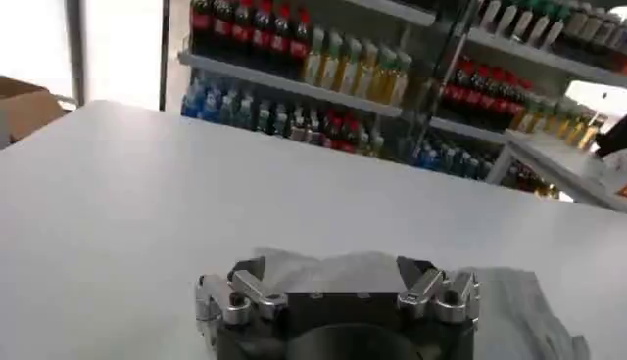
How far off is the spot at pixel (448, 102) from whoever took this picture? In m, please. About 1.377 m.
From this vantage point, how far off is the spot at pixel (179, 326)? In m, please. About 0.229 m from the camera.
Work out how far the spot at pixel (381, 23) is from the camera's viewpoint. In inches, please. Around 59.4 in.
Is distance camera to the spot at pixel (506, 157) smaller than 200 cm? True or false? true
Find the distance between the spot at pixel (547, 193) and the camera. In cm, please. Maybe 161.5 cm.
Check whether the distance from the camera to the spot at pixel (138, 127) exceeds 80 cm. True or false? false
